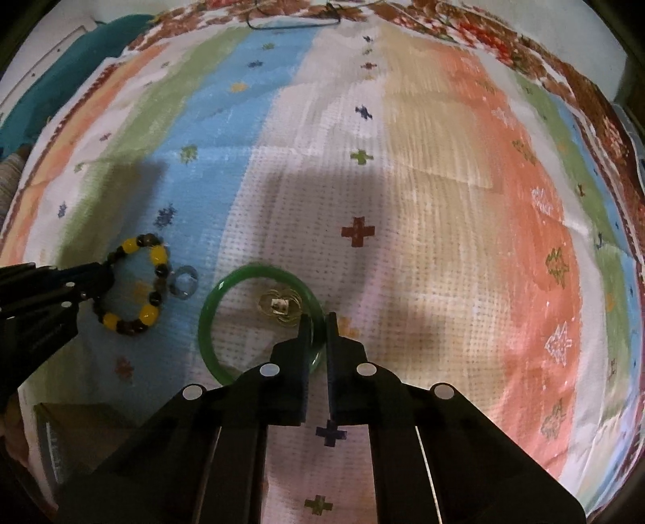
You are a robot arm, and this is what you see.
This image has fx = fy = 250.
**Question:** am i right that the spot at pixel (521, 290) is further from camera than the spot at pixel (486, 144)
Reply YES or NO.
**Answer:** NO

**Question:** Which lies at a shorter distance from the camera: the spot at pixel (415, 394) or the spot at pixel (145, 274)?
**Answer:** the spot at pixel (415, 394)

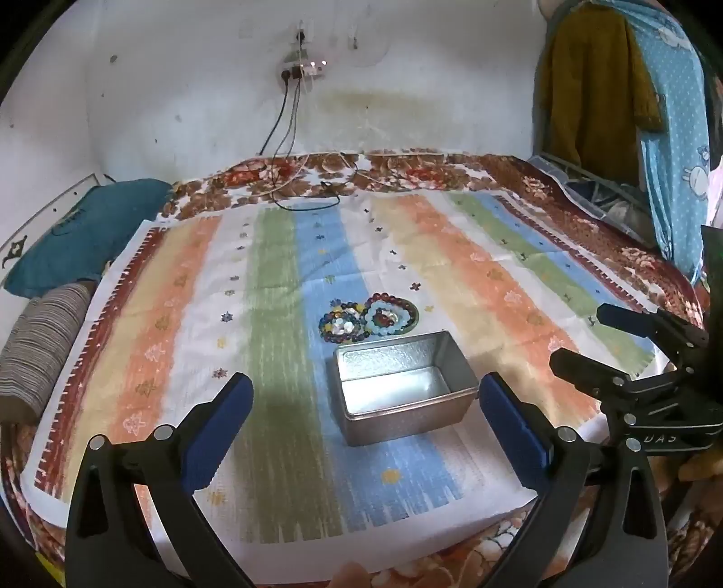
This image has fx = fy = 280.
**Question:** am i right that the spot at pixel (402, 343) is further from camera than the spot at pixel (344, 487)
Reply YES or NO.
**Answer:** YES

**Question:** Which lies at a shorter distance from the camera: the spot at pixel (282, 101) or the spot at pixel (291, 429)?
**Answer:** the spot at pixel (291, 429)

